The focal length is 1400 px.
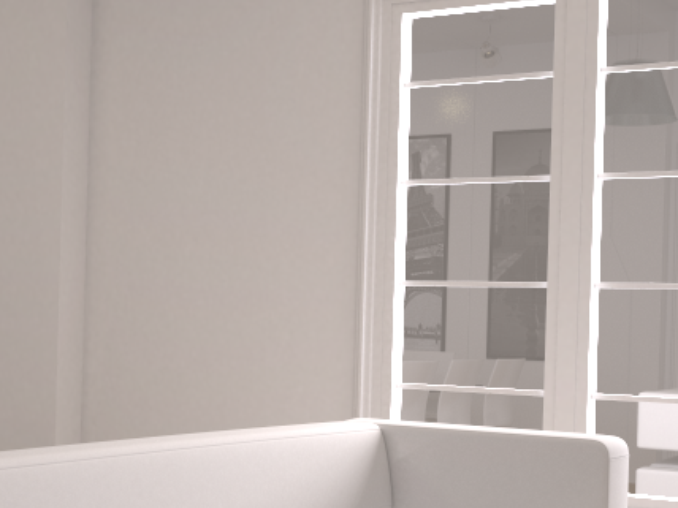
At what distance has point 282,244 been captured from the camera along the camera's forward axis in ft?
19.4

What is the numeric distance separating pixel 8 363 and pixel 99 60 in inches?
57.3

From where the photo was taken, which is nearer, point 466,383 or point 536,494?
point 536,494

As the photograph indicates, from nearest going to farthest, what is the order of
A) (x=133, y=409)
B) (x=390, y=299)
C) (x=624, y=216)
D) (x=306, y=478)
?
(x=306, y=478) → (x=624, y=216) → (x=390, y=299) → (x=133, y=409)

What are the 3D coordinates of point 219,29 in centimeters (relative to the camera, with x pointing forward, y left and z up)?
(613, 52, 97)

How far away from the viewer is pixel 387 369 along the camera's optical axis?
566 centimetres

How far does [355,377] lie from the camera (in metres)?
5.70

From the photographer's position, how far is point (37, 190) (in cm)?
635

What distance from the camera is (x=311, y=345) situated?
583 centimetres

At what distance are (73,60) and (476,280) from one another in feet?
7.06

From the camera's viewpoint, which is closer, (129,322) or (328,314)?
(328,314)

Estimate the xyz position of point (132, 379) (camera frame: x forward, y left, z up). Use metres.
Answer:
(6.26, 0.93, -0.56)

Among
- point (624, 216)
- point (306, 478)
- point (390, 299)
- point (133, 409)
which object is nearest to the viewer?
point (306, 478)

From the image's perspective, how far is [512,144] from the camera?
5.51 metres

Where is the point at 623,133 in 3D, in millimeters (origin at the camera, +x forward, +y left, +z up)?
(5304, -1034, 437)

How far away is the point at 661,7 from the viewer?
5267 mm

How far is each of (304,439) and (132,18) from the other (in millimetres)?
3269

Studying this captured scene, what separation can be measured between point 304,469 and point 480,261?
7.02ft

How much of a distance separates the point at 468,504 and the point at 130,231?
287 centimetres

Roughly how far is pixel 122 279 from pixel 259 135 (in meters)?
0.94

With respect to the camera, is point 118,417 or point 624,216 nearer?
point 624,216

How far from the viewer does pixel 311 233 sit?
5.85m

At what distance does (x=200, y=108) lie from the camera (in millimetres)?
6156
